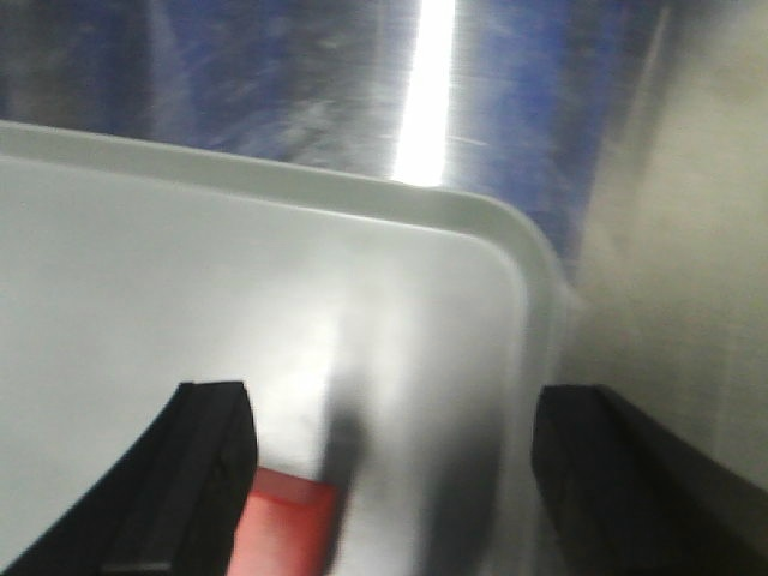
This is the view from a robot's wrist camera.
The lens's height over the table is 20.3 cm.
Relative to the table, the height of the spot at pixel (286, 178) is 1.9 cm.
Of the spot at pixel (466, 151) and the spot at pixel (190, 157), the spot at pixel (466, 151) is lower.
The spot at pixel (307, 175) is 2.2 cm above the table.
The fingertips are 8.0 cm off the table.
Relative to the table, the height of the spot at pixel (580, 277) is 0.0 cm.
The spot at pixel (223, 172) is 1.7 cm above the table.
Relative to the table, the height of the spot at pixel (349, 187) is 2.0 cm.
